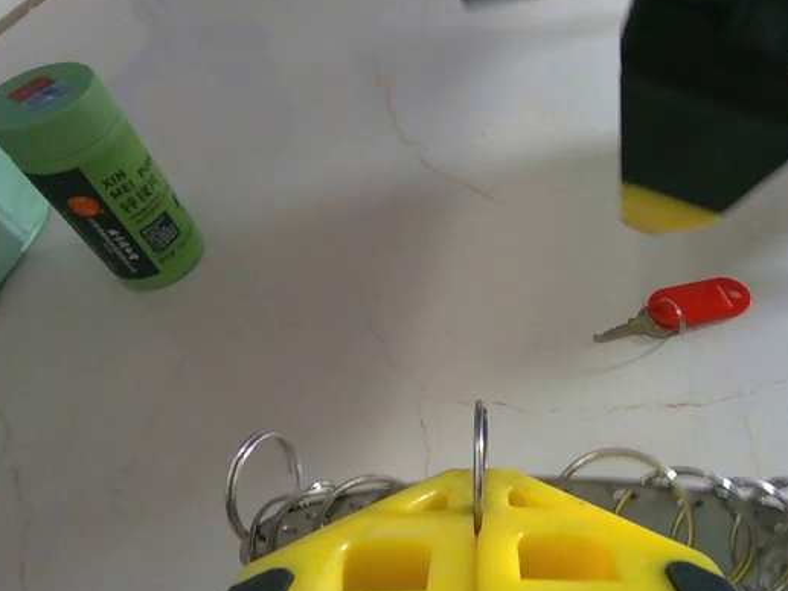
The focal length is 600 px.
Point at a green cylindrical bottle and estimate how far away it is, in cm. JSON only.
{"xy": [54, 118], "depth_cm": 24.6}
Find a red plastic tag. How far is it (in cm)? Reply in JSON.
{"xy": [711, 300], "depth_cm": 27.5}
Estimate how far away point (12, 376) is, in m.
0.293
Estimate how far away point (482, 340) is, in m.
0.281
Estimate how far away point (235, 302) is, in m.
0.309
